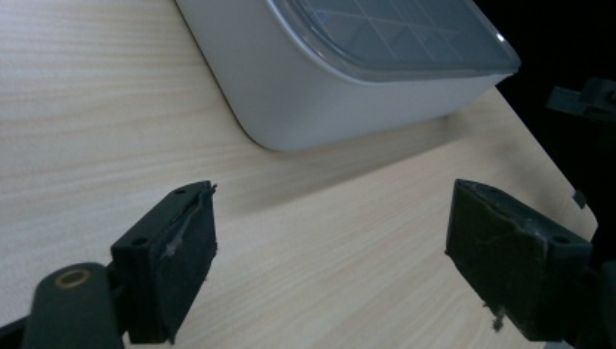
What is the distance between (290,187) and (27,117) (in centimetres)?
13.4

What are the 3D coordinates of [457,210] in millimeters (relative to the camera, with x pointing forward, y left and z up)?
(92, -43, -10)

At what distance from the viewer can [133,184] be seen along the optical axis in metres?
0.153

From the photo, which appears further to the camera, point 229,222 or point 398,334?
point 398,334

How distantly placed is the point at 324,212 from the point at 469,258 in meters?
0.125

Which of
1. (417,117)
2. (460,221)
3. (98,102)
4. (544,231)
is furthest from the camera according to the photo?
(417,117)

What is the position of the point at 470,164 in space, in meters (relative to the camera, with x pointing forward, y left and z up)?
(0.347, -0.176, 0.010)

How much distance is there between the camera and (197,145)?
0.596 ft

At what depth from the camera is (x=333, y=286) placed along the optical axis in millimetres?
183

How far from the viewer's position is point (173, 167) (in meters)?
0.168

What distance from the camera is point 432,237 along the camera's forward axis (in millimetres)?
252

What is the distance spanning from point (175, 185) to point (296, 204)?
0.071 m

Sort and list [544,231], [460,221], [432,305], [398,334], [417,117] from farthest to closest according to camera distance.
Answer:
[417,117] > [432,305] > [398,334] > [460,221] > [544,231]

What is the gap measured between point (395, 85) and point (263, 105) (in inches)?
2.90

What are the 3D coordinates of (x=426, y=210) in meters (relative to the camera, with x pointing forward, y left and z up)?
(0.265, -0.098, -0.030)

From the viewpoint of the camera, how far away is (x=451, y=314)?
22.2cm

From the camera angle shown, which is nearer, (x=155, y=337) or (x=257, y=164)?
(x=155, y=337)

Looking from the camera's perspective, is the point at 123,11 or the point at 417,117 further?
the point at 417,117

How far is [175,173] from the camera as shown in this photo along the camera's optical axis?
6.56 inches

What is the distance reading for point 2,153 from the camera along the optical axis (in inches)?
5.17

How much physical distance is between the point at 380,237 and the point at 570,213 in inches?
14.92

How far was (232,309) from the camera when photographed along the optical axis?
0.149 metres

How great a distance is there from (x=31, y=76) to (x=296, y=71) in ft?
0.417
